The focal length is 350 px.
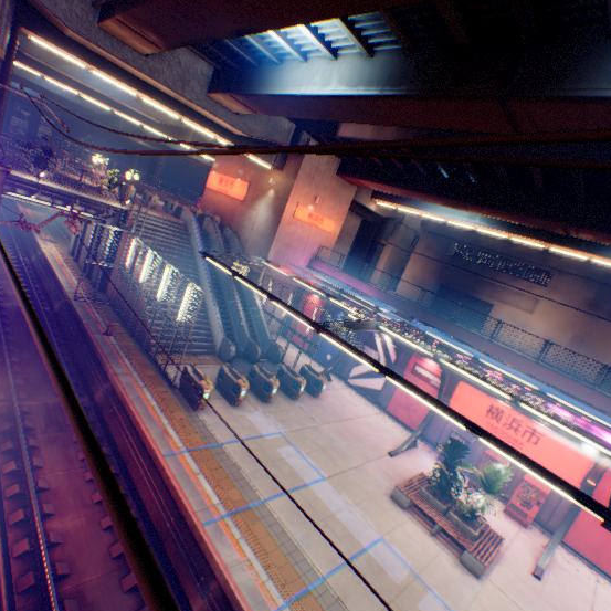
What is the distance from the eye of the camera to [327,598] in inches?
376

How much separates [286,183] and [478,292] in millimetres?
26317

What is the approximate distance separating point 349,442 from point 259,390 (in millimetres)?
5387

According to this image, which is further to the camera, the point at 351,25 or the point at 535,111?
the point at 351,25

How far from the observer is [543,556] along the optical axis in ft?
46.7

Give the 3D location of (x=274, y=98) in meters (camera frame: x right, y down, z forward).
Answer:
(-1.38, -9.33, 16.13)

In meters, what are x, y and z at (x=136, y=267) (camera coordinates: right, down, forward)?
(-10.28, -2.28, 21.82)

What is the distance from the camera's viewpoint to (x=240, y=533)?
1052 cm

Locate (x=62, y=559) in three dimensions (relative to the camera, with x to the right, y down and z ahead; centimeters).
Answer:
(-634, 665, 930)

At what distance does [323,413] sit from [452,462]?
7.20 meters

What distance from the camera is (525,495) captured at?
54.9 feet

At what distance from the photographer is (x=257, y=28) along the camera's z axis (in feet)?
34.8

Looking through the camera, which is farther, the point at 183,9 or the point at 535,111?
the point at 183,9

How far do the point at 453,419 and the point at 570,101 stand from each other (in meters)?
7.75

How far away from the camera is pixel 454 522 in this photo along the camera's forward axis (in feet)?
44.5

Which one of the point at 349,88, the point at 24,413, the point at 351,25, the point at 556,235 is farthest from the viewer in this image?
the point at 556,235

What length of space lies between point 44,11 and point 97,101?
15879 mm

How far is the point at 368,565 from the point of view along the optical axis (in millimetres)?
11061

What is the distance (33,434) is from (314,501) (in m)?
10.3

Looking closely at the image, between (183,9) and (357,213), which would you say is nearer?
(183,9)

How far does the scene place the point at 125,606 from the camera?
28.9 ft

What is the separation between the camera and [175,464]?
12.2 m

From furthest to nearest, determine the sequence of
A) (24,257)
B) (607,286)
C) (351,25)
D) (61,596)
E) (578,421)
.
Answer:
(607,286), (24,257), (578,421), (351,25), (61,596)
